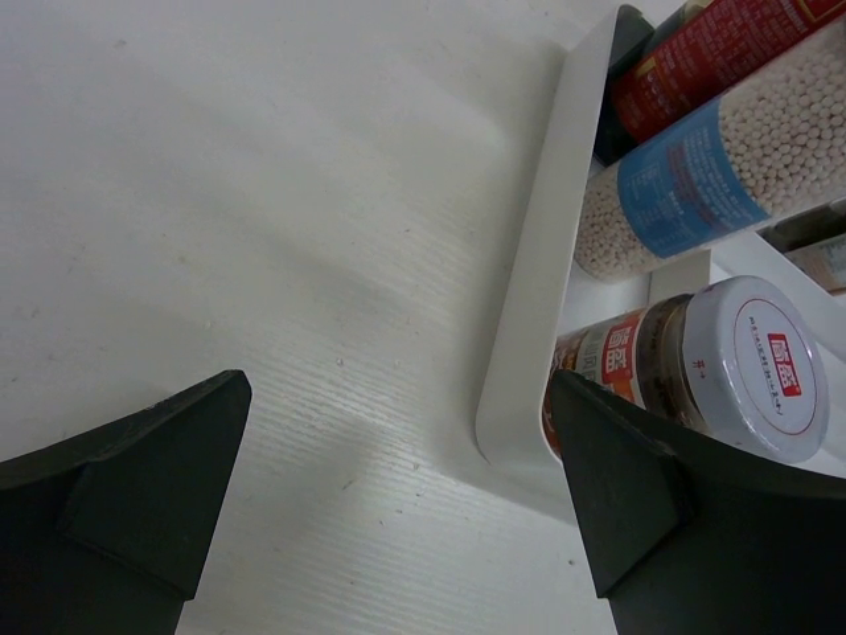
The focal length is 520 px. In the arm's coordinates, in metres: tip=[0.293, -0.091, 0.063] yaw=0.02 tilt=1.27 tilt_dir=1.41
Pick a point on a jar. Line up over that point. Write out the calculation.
Jar: at (721, 360)
Spot straight below the gripper: (332, 409)
Offset right in the picture ~ 0.083 m
Offset up in the picture ~ 0.006 m
Picture right, in the arm's axes = (cos(yaw), sin(yaw)) = (cos(0.02), sin(0.02)) = (1.000, 0.020)
Picture up, in the arm's axes = (-sin(yaw), cos(yaw)) = (-0.020, 1.000)
Move = offset right * picture right + offset up * picture up = 0.083 * (1.000, 0.020) + 0.006 * (-0.020, 1.000) = (0.083, 0.008) m
Goal = tip + move = (0.293, -0.091) + (0.083, 0.008) = (0.376, -0.083) m
Distance to move = sqrt(0.083**2 + 0.008**2) = 0.083 m
Already lined up (within 0.02 m)? 0.083 >= 0.02, so no
